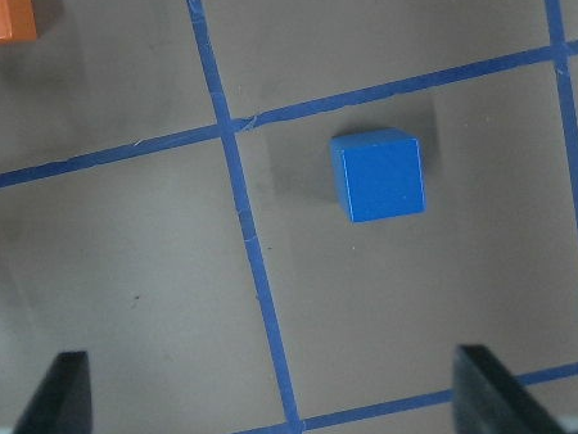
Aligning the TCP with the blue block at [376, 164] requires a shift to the right.
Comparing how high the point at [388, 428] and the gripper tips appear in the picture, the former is lower.
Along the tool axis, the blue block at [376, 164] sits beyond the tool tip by 22.1 centimetres.
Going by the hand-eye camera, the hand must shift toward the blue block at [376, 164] up.
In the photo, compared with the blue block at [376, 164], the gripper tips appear lower.
